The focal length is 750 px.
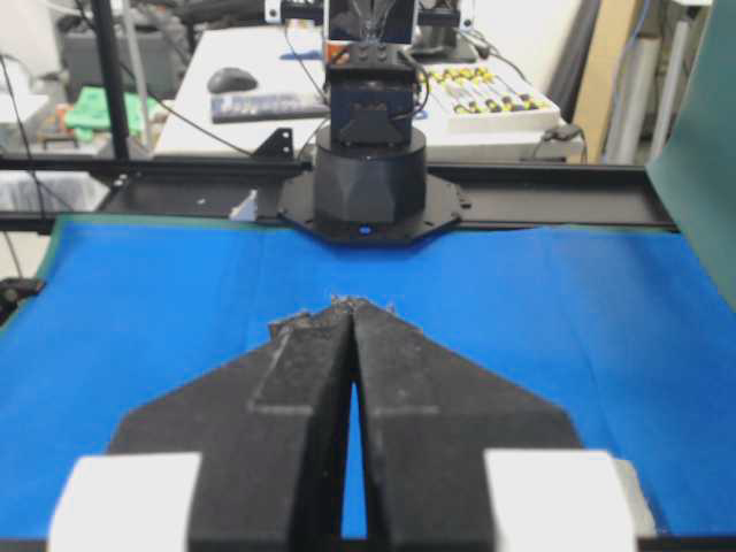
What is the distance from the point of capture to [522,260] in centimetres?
78.1

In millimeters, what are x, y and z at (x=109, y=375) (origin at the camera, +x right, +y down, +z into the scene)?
(-201, 71, 592)

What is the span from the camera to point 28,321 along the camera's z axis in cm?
65.3

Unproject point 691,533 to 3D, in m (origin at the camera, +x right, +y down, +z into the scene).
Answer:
(0.212, 0.159, 0.481)

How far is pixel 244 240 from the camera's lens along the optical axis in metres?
0.793

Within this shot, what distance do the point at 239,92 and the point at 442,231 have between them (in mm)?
620

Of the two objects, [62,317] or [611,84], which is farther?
[611,84]

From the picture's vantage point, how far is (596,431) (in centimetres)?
55.9

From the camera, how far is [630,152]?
2.958 m

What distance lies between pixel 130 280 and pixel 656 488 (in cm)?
49.3

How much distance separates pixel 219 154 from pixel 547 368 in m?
0.584

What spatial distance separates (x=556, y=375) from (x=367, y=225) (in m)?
0.272

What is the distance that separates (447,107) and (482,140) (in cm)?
9.8

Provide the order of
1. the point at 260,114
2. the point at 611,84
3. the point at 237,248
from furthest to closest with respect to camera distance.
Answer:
the point at 611,84, the point at 260,114, the point at 237,248

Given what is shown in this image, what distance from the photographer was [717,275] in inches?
29.69

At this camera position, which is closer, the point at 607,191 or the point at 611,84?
the point at 607,191

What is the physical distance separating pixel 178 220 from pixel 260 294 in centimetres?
18.3

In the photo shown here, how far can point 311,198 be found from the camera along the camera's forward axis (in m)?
0.841

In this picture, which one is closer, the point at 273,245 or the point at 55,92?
the point at 273,245

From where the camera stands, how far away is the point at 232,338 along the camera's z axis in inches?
25.24

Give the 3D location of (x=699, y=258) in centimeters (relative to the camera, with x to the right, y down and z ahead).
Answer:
(35.7, -3.0, 79.2)

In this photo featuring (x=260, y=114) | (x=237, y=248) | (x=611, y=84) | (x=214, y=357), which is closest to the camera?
(x=214, y=357)

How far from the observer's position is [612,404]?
0.588 meters
